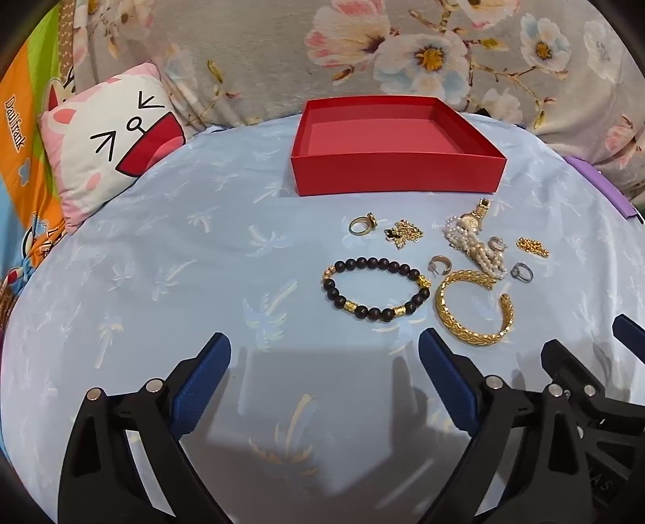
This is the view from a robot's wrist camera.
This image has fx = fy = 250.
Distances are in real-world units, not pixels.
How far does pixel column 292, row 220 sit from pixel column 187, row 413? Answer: Estimated: 19.3 centimetres.
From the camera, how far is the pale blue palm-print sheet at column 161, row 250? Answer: Close to 22.1 centimetres.
